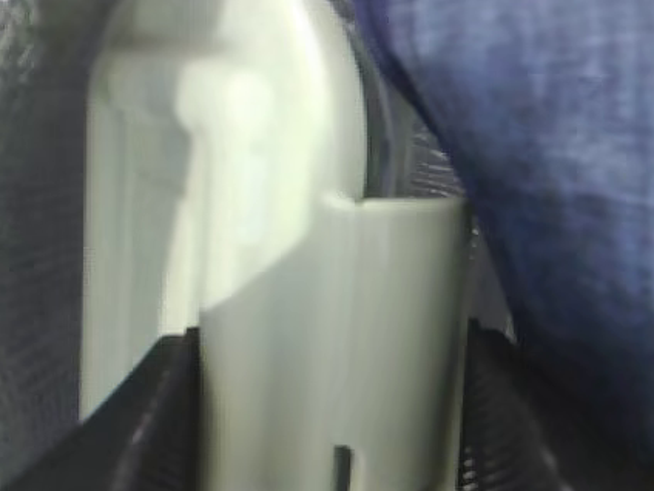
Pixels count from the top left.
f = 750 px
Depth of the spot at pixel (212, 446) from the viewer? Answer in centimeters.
10.4 cm

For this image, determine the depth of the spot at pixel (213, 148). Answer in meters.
0.099 m

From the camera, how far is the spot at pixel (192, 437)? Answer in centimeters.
10.5 cm

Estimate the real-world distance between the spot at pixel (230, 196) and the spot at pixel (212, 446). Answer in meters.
0.035 m

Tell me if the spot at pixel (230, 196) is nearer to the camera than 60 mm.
no

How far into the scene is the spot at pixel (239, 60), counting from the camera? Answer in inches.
3.9 in

